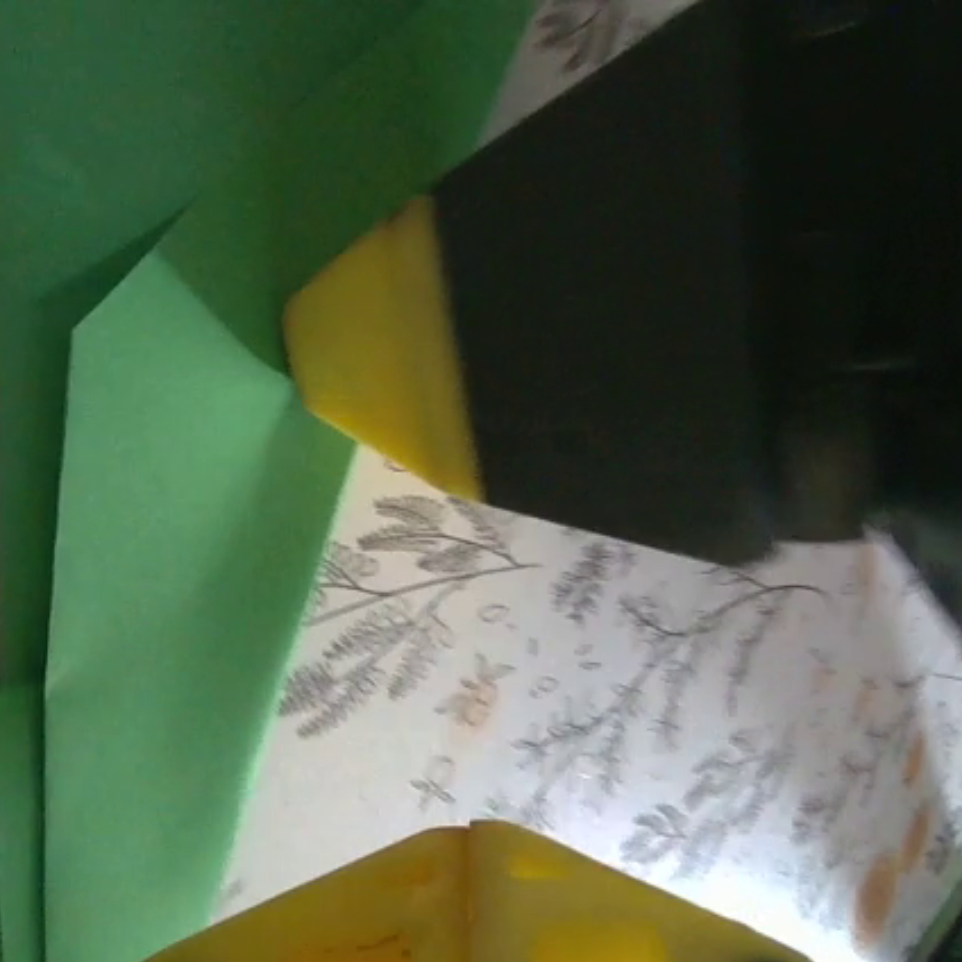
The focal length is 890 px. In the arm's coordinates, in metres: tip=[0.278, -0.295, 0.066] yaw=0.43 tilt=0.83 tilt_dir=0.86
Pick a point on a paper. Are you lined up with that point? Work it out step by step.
Paper: at (153, 636)
Where the gripper would land if it went straight down: (231, 753)
Error right in the image ≈ -0.011 m
Error up in the image ≈ 0.019 m
Image right, in the arm's axes = (cos(yaw), sin(yaw)) = (cos(0.43), sin(0.43)) = (0.909, 0.417)
Image up, in the arm's axes = (-sin(yaw), cos(yaw)) = (-0.417, 0.909)
Move = error right × image right + error up × image up = -0.011 × (0.909, 0.417) + 0.019 × (-0.417, 0.909) = (-0.018, 0.013) m
Goal = tip + move = (0.278, -0.295) + (-0.018, 0.013) = (0.260, -0.282) m
Length of the move = √((-0.018)² + 0.013²) = 0.022 m
Lined up (within 0.02 m)? 0.022 ≥ 0.02, so no
